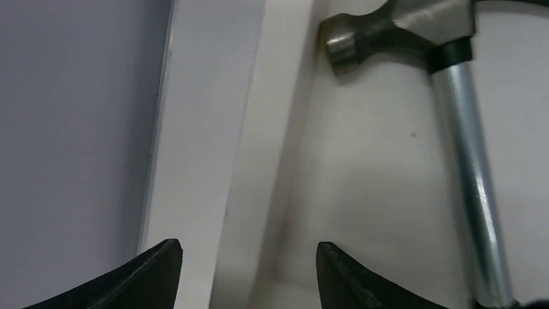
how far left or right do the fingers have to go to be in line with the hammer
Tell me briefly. Close to 58 millimeters to the right.
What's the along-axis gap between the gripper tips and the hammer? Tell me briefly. Estimated 36 millimeters.
